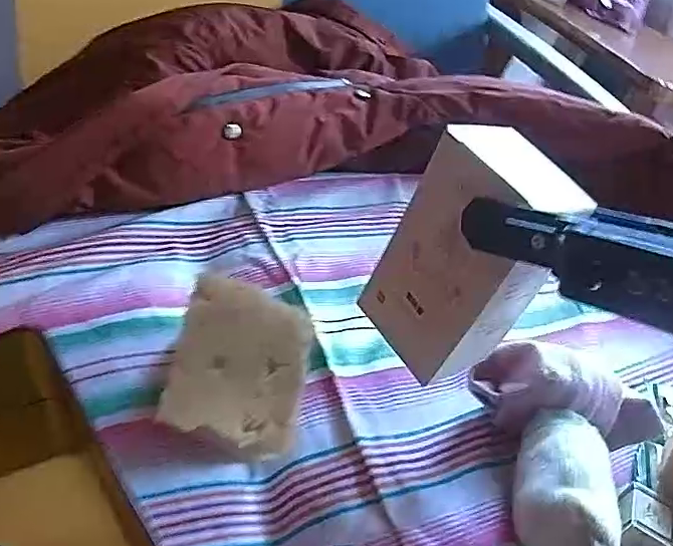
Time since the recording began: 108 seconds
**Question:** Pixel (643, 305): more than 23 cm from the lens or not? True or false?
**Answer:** false

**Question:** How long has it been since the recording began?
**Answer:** It has been 108 seconds since the recording began.

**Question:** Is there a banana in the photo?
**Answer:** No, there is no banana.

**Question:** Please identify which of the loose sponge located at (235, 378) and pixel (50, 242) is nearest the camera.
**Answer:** the loose sponge located at (235, 378)

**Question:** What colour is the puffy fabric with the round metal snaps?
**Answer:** It is a dark reddish maroon.

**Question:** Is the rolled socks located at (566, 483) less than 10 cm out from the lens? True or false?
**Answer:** false

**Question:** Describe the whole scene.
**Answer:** A dark gripper reaches in from the right with a pale box at its tip, above a striped cloth. A beige, squarish item and some rolled-up fabric items lie on the cloth. A puffy garment or cover with round snaps is bunched up behind them.

